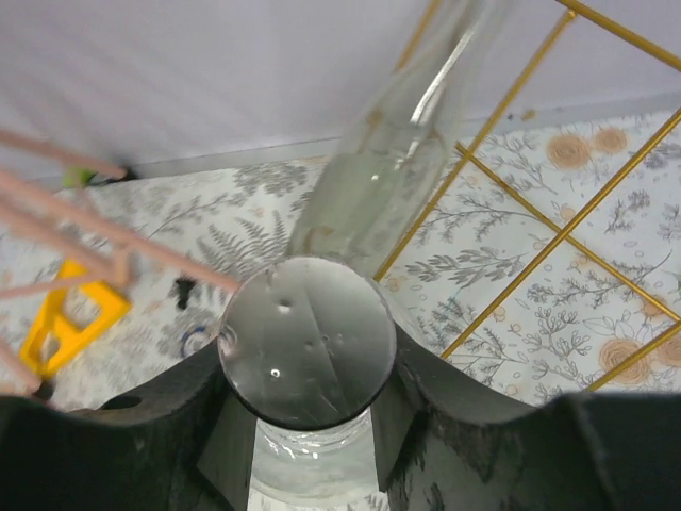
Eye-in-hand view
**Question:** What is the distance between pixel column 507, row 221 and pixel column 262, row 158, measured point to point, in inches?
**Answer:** 10.5 inches

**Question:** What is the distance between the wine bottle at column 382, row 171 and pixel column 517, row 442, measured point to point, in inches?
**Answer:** 12.1 inches

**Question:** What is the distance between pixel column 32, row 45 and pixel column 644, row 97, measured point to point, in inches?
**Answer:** 22.0 inches

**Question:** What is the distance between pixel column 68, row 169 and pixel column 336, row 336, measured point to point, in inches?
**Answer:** 22.4 inches

